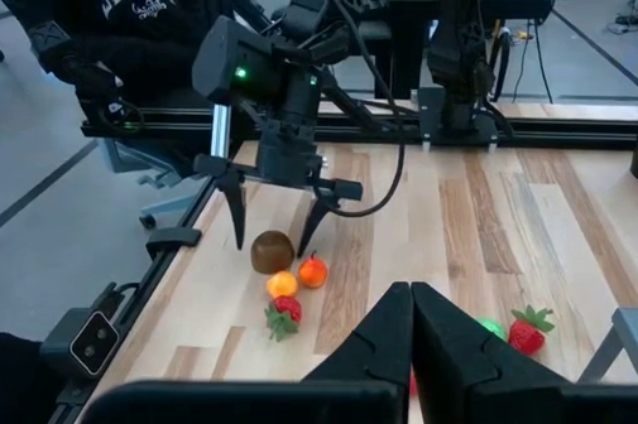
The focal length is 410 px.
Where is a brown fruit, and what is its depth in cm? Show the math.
Pixel: (272, 247)
Opposite edges: (250, 252), (293, 252)
Span in pixels = 293 - 250 = 43 px
Real span ≈ 4.7 cm
Distance from the camera = focal length · real span / span in pixels = 410 · 4.7 / 43 = 44.8 cm
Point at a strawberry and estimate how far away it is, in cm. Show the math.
Pixel: (527, 338)
Opposite edges: (510, 327), (544, 333)
Span in pixels = √((544 - 510)² + (333 - 327)²) = 35 px
Real span ≈ 3.1 cm
Distance from the camera = focal length · real span / span in pixels = 410 · 3.1 / 35 = 36.3 cm
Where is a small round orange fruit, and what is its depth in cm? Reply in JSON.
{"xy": [283, 284], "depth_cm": 41.6}
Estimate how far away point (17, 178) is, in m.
2.130
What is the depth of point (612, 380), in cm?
36.1
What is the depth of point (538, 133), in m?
0.686
